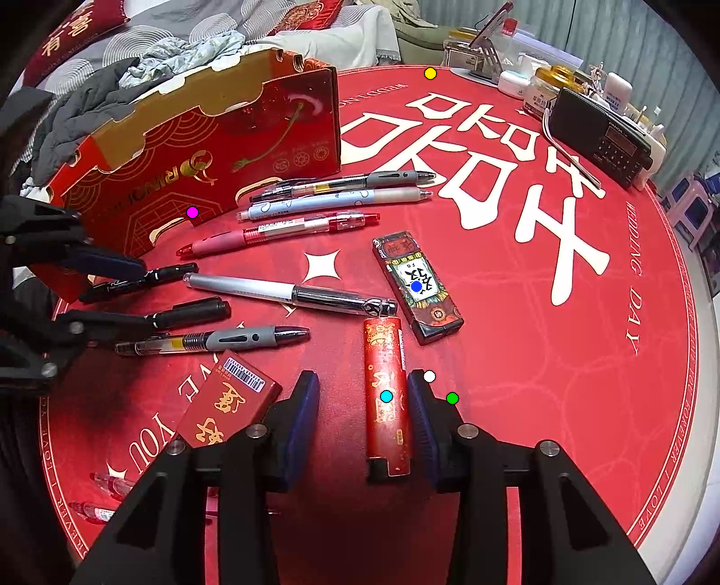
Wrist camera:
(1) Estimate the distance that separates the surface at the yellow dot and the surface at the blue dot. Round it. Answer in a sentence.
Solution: I get 0.53 metres.
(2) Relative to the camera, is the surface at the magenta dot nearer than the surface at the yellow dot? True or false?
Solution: true
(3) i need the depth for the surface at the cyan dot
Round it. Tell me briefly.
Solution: Somewhere near 0.11 metres.
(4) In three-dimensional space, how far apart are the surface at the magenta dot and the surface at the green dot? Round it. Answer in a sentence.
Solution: They're about 0.21 metres apart.
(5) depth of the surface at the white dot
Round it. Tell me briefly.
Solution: Roughly 0.13 metres.
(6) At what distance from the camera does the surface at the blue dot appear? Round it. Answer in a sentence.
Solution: That's 0.14 metres.
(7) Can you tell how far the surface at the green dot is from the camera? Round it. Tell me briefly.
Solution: Looks like 0.12 metres.
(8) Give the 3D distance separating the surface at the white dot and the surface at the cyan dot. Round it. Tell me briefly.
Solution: Just about 0.03 metres.
